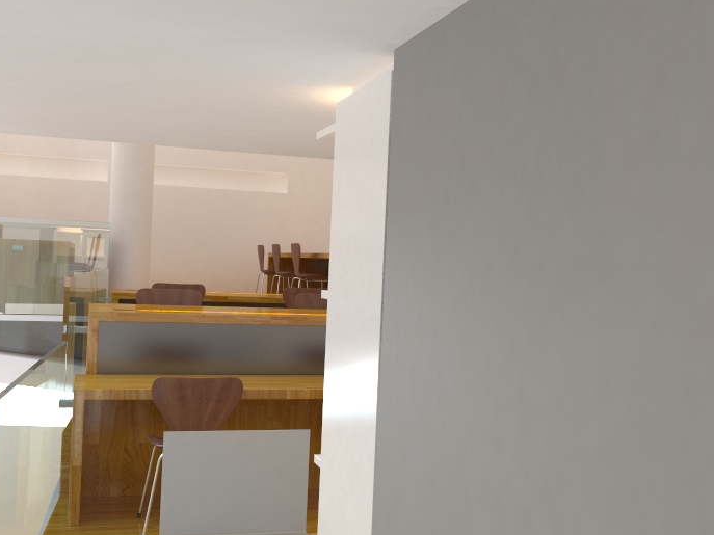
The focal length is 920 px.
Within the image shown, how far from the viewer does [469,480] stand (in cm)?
110

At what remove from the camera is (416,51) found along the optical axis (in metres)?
1.35

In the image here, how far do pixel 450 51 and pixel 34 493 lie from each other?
301cm

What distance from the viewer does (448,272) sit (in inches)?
46.8

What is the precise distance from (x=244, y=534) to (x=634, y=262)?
93.5 inches

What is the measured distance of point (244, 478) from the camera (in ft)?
9.56

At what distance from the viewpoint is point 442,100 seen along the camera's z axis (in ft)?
4.05

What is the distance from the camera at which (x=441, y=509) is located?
118cm

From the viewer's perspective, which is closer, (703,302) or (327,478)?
(703,302)

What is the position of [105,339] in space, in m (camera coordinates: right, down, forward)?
(-1.26, 0.36, 4.66)

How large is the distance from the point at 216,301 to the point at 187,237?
4.47m

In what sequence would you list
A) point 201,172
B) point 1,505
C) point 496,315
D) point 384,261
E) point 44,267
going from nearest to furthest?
point 496,315 → point 384,261 → point 1,505 → point 44,267 → point 201,172

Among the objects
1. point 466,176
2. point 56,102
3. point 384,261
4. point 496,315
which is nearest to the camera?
point 496,315

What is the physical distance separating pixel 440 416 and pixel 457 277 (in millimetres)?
185

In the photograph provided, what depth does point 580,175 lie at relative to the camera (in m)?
0.87

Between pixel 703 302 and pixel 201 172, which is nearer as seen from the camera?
pixel 703 302

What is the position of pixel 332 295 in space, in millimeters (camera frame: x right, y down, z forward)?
(-47, 54, 1767)

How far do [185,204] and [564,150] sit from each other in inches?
427

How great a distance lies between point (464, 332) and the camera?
3.71 ft

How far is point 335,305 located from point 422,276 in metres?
0.48

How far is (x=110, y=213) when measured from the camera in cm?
953

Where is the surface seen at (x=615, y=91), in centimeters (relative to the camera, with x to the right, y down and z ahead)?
(23, -16, 82)

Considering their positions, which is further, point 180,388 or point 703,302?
point 180,388
